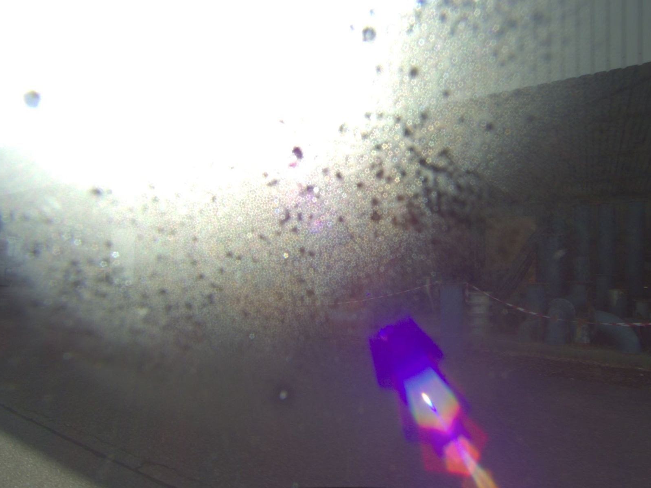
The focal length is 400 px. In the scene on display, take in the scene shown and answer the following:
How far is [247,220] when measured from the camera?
1369 cm

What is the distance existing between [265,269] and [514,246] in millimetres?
8376

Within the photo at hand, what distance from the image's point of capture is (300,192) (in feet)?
67.5

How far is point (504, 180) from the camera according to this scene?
1614cm

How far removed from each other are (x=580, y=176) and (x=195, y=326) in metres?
14.6

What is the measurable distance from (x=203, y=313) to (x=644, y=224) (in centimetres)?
940

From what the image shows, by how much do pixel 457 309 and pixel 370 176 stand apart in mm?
11826

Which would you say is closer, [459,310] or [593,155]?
[459,310]

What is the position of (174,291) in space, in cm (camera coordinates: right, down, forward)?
(-365, 112, 983)

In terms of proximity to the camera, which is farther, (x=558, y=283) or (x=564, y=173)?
(x=564, y=173)

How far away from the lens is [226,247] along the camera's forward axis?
12.9 metres

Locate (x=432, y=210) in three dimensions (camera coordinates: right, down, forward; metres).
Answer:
(5.77, -1.74, 21.38)

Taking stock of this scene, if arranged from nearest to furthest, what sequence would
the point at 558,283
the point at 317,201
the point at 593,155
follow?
the point at 558,283
the point at 593,155
the point at 317,201

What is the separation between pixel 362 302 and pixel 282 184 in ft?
38.8

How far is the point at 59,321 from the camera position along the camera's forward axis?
30.3ft

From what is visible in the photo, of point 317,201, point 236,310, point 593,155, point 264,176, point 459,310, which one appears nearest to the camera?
point 459,310

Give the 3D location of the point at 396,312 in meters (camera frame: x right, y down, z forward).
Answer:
(1.84, 1.70, 10.20)

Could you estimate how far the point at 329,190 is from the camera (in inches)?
774

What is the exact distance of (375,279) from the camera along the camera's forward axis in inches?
370

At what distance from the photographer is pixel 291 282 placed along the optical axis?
1111cm

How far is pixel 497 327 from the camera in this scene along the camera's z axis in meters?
7.22

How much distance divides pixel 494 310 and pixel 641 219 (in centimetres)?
353

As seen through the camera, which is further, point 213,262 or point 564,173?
point 564,173
